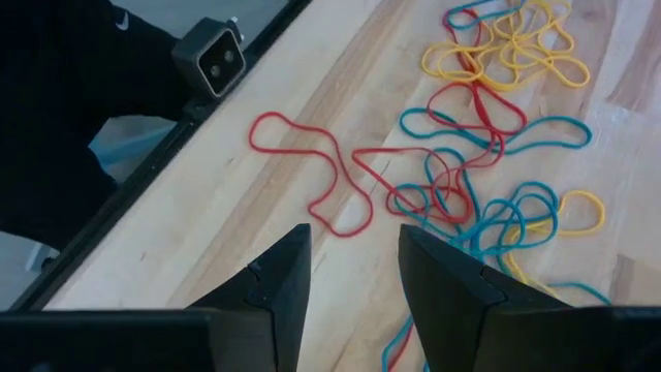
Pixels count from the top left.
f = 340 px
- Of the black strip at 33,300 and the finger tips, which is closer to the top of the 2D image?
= the finger tips
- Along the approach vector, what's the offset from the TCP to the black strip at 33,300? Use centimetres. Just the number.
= 8.9
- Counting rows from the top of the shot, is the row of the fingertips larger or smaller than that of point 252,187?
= larger
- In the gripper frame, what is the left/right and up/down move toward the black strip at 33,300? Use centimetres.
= 21.1 to the left, 9.8 down
